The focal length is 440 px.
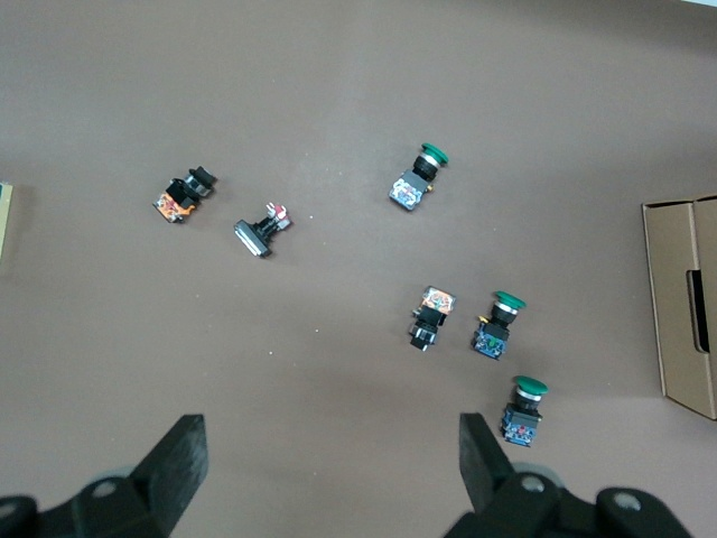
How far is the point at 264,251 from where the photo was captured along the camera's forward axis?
1.746 ft

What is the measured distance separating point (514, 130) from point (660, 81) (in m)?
0.180

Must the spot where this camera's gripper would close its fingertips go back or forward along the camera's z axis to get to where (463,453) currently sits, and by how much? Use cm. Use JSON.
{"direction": "back", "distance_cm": 2.0}

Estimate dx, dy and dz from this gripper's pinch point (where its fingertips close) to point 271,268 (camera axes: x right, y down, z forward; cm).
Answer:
(-10.4, -6.3, 39.2)

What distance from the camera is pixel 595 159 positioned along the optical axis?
0.523 m

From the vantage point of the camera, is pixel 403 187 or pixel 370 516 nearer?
pixel 403 187

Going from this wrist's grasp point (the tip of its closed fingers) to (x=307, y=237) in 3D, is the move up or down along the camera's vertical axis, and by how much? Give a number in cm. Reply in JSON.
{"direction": "up", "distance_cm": 10.2}

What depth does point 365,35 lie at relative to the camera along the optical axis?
534 millimetres

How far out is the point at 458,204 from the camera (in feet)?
1.761

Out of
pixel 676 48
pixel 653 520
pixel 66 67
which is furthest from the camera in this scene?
pixel 66 67

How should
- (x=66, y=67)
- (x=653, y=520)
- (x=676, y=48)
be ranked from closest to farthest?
(x=653, y=520), (x=676, y=48), (x=66, y=67)

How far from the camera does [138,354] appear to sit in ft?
1.883

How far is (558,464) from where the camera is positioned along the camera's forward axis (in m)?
0.544

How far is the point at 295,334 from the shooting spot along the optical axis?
558mm

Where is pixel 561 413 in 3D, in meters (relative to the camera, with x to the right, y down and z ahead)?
(0.252, 0.179, 0.541)

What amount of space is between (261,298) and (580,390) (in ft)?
1.374

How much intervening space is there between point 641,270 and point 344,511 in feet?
1.590

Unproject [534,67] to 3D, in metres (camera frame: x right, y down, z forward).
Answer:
(0.211, -0.247, 0.522)

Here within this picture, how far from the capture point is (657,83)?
1.686 ft

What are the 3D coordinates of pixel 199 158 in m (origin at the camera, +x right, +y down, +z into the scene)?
(-0.207, -0.144, 0.555)

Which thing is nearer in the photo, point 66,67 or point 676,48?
point 676,48

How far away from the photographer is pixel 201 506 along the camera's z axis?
57.9 cm

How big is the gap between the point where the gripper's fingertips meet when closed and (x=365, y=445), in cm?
43.0

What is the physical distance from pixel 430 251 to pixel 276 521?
0.411 metres

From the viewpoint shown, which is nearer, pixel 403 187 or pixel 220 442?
pixel 403 187

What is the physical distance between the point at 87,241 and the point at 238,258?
205 mm

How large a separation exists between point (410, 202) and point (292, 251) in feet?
0.526
